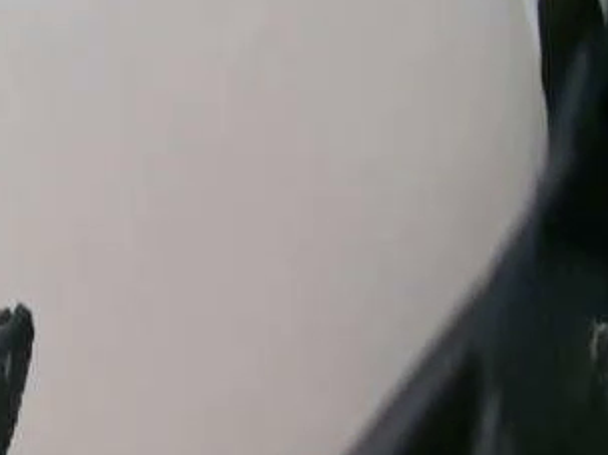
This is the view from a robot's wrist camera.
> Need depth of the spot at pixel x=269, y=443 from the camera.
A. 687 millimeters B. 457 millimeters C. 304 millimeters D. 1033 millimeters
C
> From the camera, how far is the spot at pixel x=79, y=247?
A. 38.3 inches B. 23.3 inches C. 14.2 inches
C
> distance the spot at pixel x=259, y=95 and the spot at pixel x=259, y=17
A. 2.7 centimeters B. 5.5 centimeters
A
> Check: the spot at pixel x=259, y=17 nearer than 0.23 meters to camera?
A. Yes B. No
B
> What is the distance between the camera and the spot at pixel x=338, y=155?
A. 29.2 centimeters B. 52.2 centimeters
A
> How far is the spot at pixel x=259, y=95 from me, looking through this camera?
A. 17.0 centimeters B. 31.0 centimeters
B
